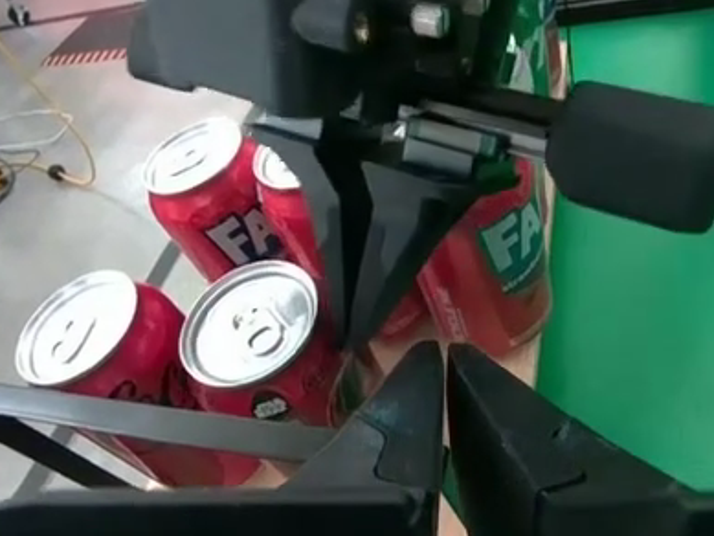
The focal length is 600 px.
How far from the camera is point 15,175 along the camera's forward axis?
255.7 cm

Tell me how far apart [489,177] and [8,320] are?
84.49 inches

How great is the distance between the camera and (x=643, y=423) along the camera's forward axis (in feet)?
1.02

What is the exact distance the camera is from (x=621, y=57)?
0.50 metres

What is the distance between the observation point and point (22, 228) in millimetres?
2282

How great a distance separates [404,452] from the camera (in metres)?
0.07

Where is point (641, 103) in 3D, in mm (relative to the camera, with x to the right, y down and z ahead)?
(63, -37, 128)

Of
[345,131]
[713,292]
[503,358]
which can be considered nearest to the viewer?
[345,131]

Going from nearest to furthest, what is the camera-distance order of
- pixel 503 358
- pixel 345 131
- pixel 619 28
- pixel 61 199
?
pixel 345 131 < pixel 503 358 < pixel 619 28 < pixel 61 199

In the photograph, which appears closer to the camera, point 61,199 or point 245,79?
point 245,79

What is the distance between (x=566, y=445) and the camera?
0.07 metres

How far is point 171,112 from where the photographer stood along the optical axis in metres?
2.49

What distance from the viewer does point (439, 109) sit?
163 millimetres

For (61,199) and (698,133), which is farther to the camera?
(61,199)

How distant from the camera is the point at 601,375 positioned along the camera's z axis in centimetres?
33.5

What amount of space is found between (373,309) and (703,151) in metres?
0.11

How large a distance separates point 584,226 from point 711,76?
184mm

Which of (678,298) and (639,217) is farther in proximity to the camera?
(678,298)

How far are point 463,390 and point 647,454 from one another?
0.27 metres

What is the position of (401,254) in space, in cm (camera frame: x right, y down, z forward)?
(1.4, -0.4, 18.2)

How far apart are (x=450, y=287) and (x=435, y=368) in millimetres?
183

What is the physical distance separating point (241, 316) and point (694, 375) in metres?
0.25

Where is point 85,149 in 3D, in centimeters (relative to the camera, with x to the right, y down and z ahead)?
(-112.3, -49.1, 250.7)
